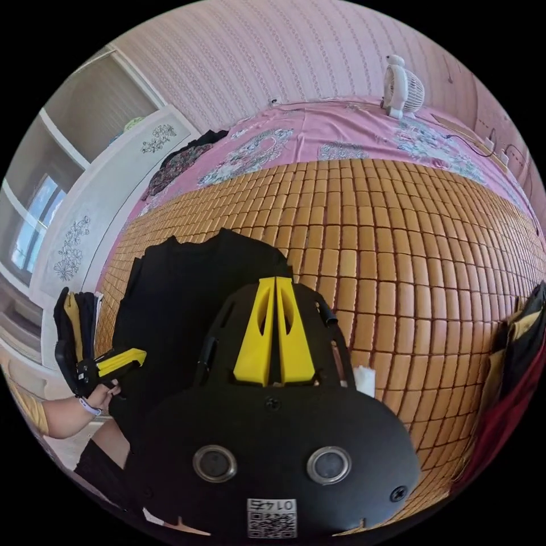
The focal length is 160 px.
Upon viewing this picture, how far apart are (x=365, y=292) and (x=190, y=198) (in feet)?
2.17

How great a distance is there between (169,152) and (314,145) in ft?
5.31

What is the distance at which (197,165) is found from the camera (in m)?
0.74

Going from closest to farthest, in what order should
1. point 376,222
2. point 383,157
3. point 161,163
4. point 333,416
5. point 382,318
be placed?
point 333,416 < point 382,318 < point 376,222 < point 383,157 < point 161,163

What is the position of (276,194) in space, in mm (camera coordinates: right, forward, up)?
(5, 341, 193)

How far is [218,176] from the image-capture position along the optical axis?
1.747ft

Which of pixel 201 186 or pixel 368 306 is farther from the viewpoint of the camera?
pixel 201 186

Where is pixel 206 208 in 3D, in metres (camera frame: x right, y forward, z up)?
(-0.208, 0.439, 0.215)

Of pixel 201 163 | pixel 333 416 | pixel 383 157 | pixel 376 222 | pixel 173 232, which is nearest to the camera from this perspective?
pixel 333 416

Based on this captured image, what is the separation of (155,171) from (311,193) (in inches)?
63.84

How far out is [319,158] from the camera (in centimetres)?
35.3

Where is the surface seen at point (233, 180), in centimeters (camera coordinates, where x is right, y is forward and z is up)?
(-13.4, 45.7, 32.0)

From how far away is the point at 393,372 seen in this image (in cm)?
14.3

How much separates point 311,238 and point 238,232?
0.533ft

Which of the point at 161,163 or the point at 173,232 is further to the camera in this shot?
the point at 161,163

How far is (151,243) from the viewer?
19.95 inches

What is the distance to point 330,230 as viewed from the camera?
252mm

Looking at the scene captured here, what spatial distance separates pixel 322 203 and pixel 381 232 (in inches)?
4.85

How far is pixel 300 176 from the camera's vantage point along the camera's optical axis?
1.117 ft

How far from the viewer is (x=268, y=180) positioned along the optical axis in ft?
1.24

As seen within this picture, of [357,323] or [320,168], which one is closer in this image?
[357,323]

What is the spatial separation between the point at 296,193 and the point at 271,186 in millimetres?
81

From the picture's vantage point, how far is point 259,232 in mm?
307
